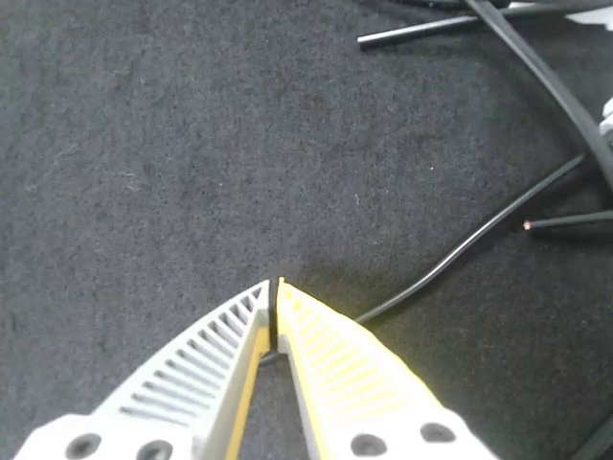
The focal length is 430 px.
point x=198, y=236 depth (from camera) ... 0.147 meters
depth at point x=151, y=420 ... 0.078 meters
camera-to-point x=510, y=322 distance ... 0.132 meters
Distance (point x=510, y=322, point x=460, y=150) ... 0.055 meters
